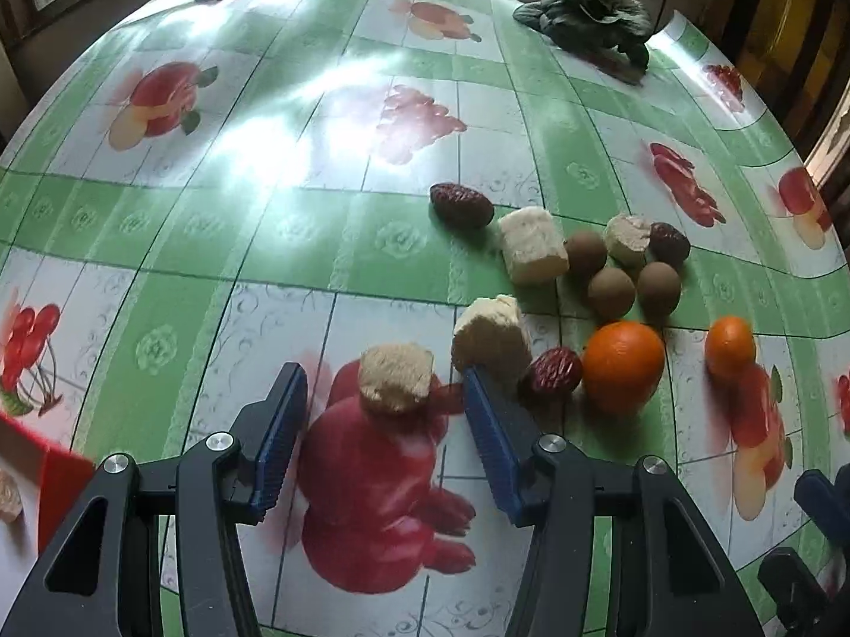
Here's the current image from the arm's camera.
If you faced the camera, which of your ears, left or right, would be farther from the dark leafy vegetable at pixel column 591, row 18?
Right.
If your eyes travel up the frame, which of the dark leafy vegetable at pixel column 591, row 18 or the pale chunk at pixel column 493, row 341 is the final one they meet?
The dark leafy vegetable.
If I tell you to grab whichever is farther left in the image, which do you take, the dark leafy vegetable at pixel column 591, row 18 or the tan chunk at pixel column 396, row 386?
The tan chunk.
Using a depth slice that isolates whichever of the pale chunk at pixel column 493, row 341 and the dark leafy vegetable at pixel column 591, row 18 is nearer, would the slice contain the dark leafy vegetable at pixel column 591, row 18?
No.
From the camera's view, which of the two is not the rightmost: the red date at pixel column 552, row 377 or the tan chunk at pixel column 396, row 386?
The tan chunk.
